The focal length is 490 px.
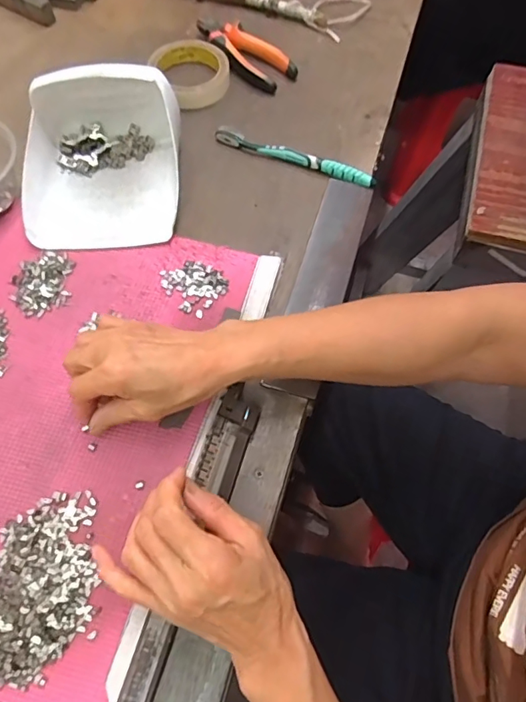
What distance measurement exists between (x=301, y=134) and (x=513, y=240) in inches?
10.70

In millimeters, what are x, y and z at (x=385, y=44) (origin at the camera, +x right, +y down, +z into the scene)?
(155, -388, 623)

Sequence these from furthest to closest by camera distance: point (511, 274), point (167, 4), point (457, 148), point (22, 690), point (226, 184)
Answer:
point (457, 148) → point (167, 4) → point (511, 274) → point (226, 184) → point (22, 690)

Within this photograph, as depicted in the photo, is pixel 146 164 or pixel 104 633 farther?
pixel 146 164

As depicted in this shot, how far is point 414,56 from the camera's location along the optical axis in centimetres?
113.2

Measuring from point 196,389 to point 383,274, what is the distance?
0.901 m

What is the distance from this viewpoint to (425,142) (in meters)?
1.378

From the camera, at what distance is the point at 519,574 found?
1.292 ft

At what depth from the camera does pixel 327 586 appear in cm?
54.4

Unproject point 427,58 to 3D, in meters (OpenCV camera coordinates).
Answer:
(0.382, -0.679, 1.138)

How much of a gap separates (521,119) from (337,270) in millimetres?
370

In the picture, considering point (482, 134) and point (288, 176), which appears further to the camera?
point (482, 134)

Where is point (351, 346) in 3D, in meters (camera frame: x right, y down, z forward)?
(0.066, -0.003, 0.366)

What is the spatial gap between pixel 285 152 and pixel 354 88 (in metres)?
0.140

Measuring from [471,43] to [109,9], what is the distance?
82.3 centimetres

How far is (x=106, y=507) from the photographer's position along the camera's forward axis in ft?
1.247

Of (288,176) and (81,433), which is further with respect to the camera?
(288,176)

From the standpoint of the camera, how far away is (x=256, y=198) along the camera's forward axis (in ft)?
1.730

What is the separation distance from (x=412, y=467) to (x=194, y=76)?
21.84 inches

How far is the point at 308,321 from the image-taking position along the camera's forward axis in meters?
0.378

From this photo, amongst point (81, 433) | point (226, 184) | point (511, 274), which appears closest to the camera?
point (81, 433)

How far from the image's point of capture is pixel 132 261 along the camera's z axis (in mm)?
480

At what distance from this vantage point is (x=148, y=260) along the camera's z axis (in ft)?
1.575
